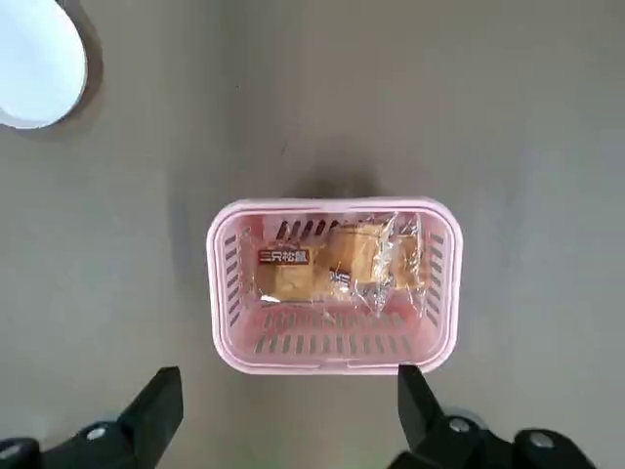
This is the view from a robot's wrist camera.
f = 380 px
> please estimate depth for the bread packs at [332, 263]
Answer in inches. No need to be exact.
About 19 in from the camera.
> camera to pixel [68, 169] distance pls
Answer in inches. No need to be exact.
Around 22 in.
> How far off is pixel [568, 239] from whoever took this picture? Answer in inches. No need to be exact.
Somewhere near 21 in.
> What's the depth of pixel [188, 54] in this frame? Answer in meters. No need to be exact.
The depth is 0.52 m.
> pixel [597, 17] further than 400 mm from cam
Yes
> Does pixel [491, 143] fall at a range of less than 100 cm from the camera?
Yes
